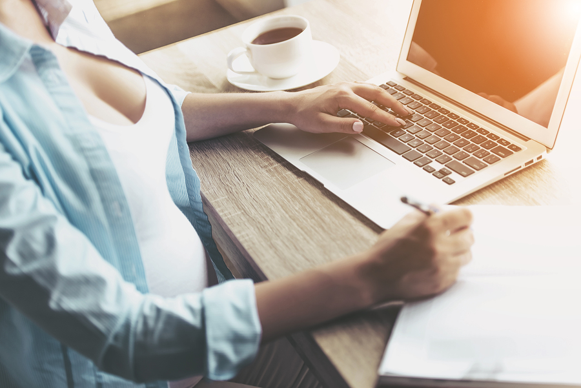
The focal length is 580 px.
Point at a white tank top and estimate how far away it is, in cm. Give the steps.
Position in the image: (155, 198)
Edge pixels: (143, 78), (178, 293)
Size in pixels = √((178 − 143)² + (293 − 78)²) = 218 px
Physical size ≈ 24.6 cm
Depth = focal length × physical size / size in pixels = 580 × 24.6 / 218 = 65.4 cm
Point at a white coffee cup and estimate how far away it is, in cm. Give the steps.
Position in the image: (275, 51)
Edge pixels: (228, 62), (310, 35)
Size in pixels = √((310 − 228)² + (62 − 35)²) = 86 px
Physical size ≈ 13.1 cm
Depth = focal length × physical size / size in pixels = 580 × 13.1 / 86 = 88.3 cm
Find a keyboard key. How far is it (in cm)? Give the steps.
Position in the image: (385, 139)
Edge pixels: (363, 127), (408, 150)
Size in pixels = √((408 − 363)² + (150 − 127)²) = 51 px
Physical size ≈ 6.3 cm
Depth = focal length × physical size / size in pixels = 580 × 6.3 / 51 = 71.6 cm
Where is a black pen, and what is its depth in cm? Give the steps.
Position in the image: (419, 206)
Edge pixels: (399, 198), (436, 212)
Size in pixels = √((436 − 399)² + (212 − 198)²) = 40 px
Physical size ≈ 3.7 cm
Depth = focal length × physical size / size in pixels = 580 × 3.7 / 40 = 53.6 cm
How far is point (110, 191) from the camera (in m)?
0.568
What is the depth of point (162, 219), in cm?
65.5
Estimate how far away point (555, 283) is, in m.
0.528
